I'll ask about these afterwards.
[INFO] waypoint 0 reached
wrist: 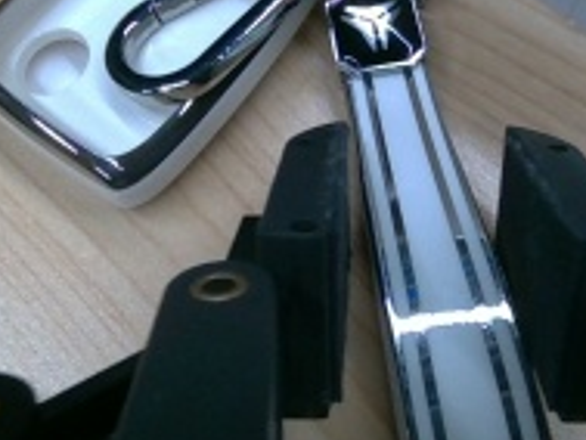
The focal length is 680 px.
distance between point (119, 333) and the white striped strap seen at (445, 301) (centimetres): 5.3
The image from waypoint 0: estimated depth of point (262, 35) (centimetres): 10.9
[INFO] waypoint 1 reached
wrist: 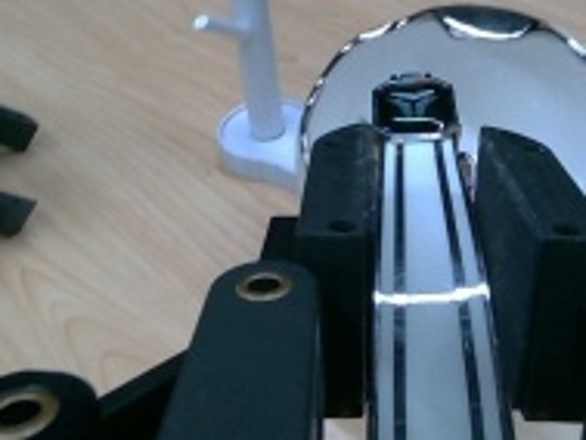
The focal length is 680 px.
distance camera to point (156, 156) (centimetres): 41.0
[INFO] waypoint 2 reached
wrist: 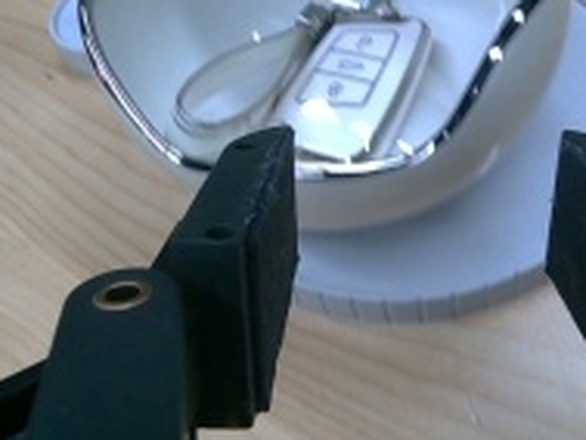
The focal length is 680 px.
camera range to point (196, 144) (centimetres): 18.1
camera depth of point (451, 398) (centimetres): 19.7
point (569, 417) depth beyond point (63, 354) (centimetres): 12.0
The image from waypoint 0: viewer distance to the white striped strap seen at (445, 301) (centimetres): 8.4
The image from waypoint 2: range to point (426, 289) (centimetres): 20.1
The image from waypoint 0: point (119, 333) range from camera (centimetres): 11.0
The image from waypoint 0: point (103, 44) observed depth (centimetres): 11.5
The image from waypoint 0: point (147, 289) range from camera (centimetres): 11.2
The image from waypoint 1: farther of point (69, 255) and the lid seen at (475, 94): point (69, 255)
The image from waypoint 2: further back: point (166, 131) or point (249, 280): point (166, 131)
